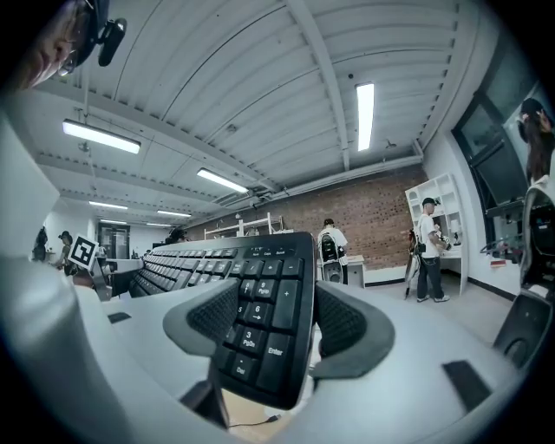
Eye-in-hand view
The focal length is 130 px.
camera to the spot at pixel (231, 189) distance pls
3.52 meters
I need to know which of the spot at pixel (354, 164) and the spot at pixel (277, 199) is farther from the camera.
the spot at pixel (277, 199)
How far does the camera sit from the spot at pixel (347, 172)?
2.56 meters
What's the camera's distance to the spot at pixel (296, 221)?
3.51 meters
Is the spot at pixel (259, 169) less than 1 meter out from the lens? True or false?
false
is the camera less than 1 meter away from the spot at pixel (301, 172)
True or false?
false
